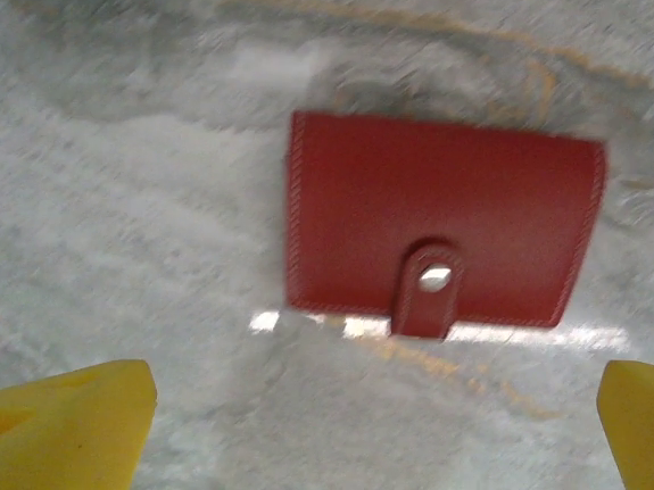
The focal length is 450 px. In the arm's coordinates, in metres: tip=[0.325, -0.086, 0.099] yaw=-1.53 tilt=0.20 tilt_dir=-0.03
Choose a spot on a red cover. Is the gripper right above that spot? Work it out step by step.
Red cover: at (430, 225)
Going straight down, the gripper lands at: (373, 271)
Offset right in the image ≈ 0.020 m
Offset up in the image ≈ 0.017 m
Image right, in the arm's axes = (cos(yaw), sin(yaw)) = (cos(-1.53), sin(-1.53)) = (0.041, -0.999)
Image up, in the arm's axes = (-sin(yaw), cos(yaw)) = (0.999, 0.041)
Move = offset right * image right + offset up * image up = 0.020 * (0.041, -0.999) + 0.017 * (0.999, 0.041) = (0.018, -0.019) m
Goal = tip + move = (0.325, -0.086) + (0.018, -0.019) = (0.343, -0.105) m
Length of the move = sqrt(0.018^2 + (-0.019)^2) = 0.026 m
Lined up (within 0.02 m)? 0.026 >= 0.02, so no
